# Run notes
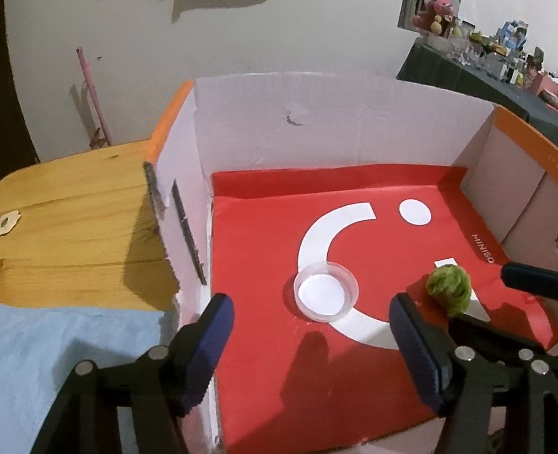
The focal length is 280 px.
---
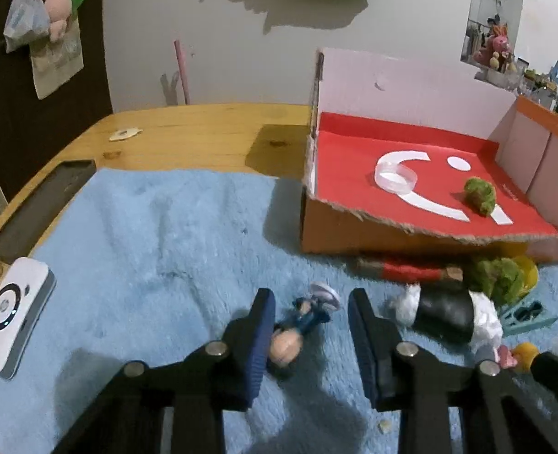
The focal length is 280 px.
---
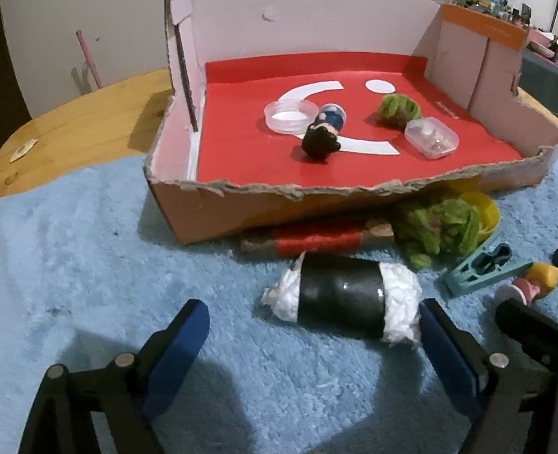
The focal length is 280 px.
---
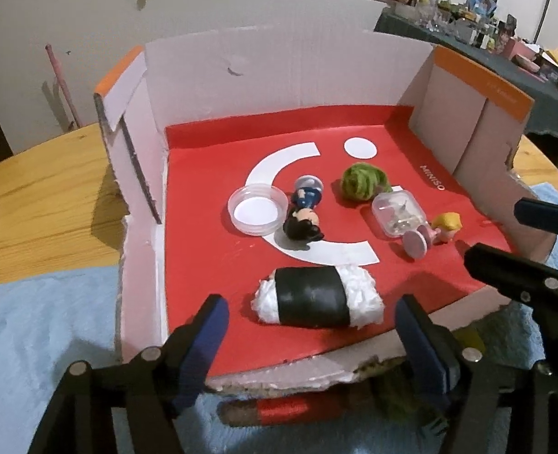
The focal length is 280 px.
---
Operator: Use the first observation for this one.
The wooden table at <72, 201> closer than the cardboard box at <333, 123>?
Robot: No
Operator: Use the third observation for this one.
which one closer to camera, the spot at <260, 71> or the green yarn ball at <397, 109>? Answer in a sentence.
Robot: Of the two, the spot at <260, 71> and the green yarn ball at <397, 109>, the one nearest the camera is the green yarn ball at <397, 109>.
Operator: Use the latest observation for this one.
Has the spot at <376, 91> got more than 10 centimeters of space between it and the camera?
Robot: Yes
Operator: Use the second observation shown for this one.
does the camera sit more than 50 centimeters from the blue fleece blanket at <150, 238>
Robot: No
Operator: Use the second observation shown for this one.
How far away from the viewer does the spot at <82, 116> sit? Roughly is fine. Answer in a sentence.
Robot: The spot at <82, 116> has a depth from the camera of 103 centimeters.
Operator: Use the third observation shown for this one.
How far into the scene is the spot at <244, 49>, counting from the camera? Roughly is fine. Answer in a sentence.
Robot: The spot at <244, 49> sits 24 centimeters from the camera.
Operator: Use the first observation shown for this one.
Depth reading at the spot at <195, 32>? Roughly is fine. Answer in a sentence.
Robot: From the lens, the spot at <195, 32> is about 81 centimeters away.
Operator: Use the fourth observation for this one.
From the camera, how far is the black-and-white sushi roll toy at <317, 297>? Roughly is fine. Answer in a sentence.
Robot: In camera coordinates, the black-and-white sushi roll toy at <317, 297> has a depth of 13 centimeters.
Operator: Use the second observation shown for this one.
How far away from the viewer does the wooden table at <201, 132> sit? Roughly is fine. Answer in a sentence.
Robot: The wooden table at <201, 132> is at a depth of 36 centimeters.
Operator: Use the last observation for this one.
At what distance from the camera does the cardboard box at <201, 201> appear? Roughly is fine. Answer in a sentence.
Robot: Along the camera's viewing axis, the cardboard box at <201, 201> is 21 centimeters out.
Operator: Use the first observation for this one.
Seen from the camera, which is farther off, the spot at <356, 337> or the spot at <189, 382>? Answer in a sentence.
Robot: Of the spot at <356, 337> and the spot at <189, 382>, the more remote from the camera is the spot at <356, 337>.
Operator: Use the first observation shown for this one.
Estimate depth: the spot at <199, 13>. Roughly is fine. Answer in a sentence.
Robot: The spot at <199, 13> has a depth from the camera of 76 centimeters.
